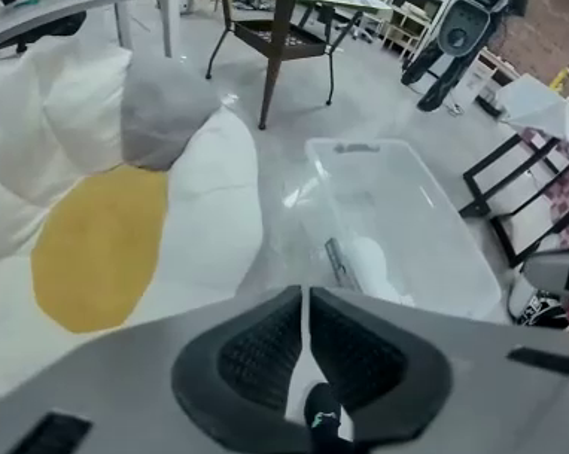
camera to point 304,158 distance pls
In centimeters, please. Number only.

98.3

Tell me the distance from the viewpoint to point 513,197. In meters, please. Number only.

1.257

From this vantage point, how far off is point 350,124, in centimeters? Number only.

120.1

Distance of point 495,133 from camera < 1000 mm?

no

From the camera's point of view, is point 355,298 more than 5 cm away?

yes

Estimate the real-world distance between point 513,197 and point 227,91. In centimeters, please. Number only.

220.5

